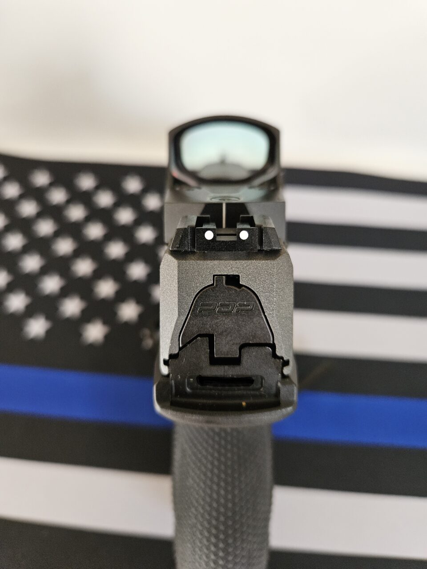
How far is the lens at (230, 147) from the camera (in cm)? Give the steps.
Edge pixels: (179, 150), (269, 150)
Actual size ≈ 2.5 cm
Size in pixels = 269 − 179 = 90 px
Focal length ≈ 380 px
Depth = focal length × actual size ÷ size in pixels = 380 × 2.5 ÷ 90 = 10.6 cm
